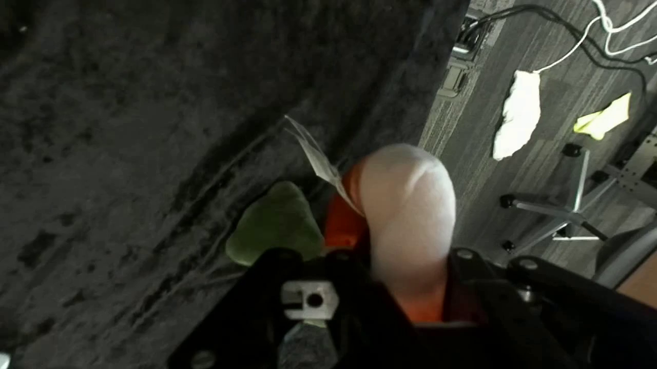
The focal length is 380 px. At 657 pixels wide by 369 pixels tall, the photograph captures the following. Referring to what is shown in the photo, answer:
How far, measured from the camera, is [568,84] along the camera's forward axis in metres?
1.554

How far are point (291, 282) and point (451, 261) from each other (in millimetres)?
56

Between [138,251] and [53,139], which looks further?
[138,251]

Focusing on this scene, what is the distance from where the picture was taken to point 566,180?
6.262ft

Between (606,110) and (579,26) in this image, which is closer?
(579,26)

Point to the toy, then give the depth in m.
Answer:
(412, 205), 0.126 m

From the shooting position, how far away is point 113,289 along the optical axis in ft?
0.941

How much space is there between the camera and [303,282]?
0.110m

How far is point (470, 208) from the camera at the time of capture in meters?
1.755

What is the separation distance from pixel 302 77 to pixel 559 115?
68.05 inches

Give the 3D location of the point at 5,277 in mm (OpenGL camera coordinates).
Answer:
(-218, -60, -252)

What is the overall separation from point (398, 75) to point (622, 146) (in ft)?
7.216

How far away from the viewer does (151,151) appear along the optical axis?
0.239m

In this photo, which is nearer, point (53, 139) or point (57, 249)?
point (53, 139)

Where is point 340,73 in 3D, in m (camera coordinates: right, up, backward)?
(0.006, 0.078, -0.256)

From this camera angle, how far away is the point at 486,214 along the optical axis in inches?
71.79

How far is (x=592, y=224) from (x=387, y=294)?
2562mm

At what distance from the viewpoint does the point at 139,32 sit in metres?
0.200
